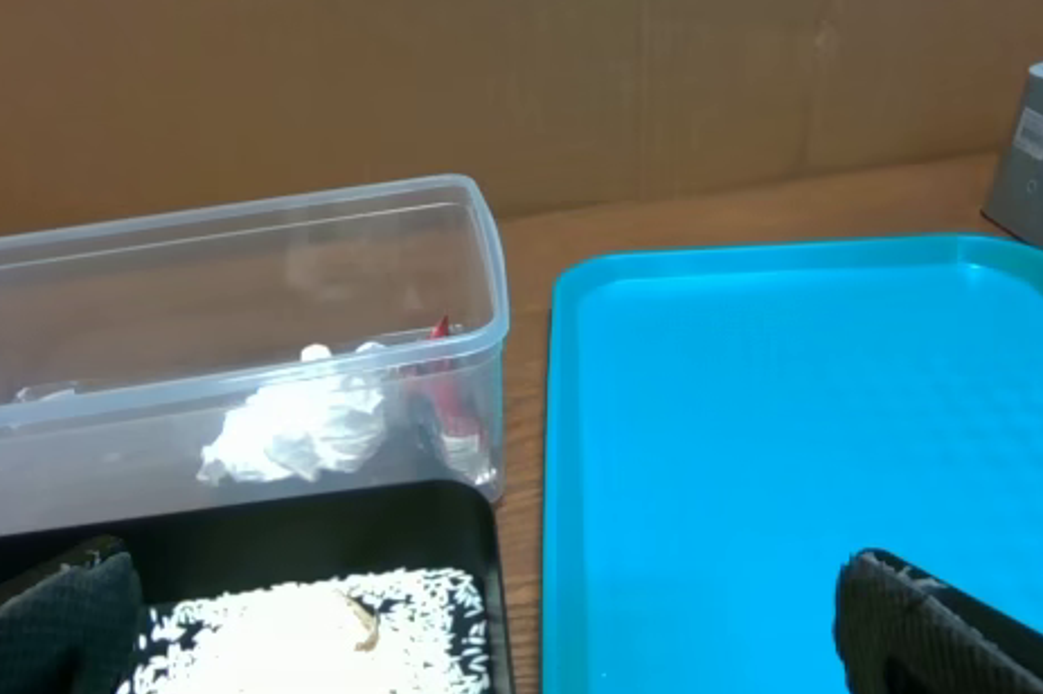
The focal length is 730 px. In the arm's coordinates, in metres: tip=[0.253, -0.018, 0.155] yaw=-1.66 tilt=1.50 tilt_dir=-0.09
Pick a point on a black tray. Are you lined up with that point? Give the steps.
Black tray: at (246, 546)
Going straight down, the gripper lands: below the image
Error right in the image ≈ -0.109 m
Error up in the image ≈ 0.140 m
Image right, in the arm's axes = (cos(yaw), sin(yaw)) = (cos(-1.66), sin(-1.66)) = (-0.089, -0.996)
Image up, in the arm's axes = (-sin(yaw), cos(yaw)) = (0.996, -0.089)
Move = error right * image right + error up * image up = -0.109 * (-0.089, -0.996) + 0.140 * (0.996, -0.089) = (0.149, 0.096) m
New position = tip + move = (0.253, -0.018) + (0.149, 0.096) = (0.402, 0.078) m
Length of the move = sqrt(0.149^2 + 0.096^2) = 0.177 m
Lined up (within 0.02 m)? 0.177 >= 0.02, so no
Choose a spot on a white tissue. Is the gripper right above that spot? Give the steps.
White tissue: at (305, 429)
Going straight down, the gripper lands: below the image
Error right in the image ≈ -0.081 m
Error up in the image ≈ 0.159 m
Image right, in the arm's axes = (cos(yaw), sin(yaw)) = (cos(-1.66), sin(-1.66)) = (-0.089, -0.996)
Image up, in the arm's axes = (-sin(yaw), cos(yaw)) = (0.996, -0.089)
Move = error right * image right + error up * image up = -0.081 * (-0.089, -0.996) + 0.159 * (0.996, -0.089) = (0.166, 0.067) m
New position = tip + move = (0.253, -0.018) + (0.166, 0.067) = (0.419, 0.049) m
Length of the move = sqrt(0.166^2 + 0.067^2) = 0.179 m
Lined up (within 0.02 m)? 0.179 >= 0.02, so no
